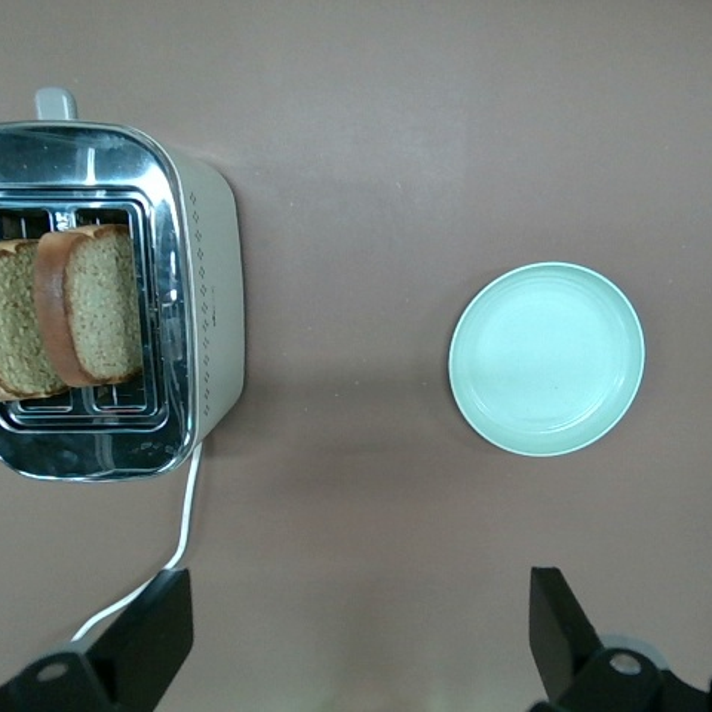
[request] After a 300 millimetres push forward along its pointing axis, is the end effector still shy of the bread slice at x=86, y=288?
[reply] No
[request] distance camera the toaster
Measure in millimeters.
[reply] Around 367 millimetres
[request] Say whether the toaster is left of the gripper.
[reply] Yes
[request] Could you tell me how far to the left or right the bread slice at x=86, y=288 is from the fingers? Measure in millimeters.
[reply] 188 millimetres to the left
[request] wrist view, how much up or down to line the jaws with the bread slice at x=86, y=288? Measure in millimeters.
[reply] 92 millimetres up
